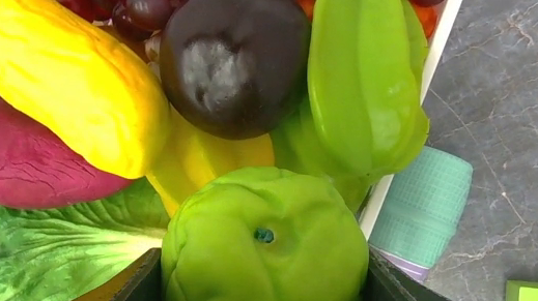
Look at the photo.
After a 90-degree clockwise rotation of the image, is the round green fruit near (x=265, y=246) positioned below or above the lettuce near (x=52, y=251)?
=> below
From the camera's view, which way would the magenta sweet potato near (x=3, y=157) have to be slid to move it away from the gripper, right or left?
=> left
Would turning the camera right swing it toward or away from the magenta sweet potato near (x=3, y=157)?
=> away from
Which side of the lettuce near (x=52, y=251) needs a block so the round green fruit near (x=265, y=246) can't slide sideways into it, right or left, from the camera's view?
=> right
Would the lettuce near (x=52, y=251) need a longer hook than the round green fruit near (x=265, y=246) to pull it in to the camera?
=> yes
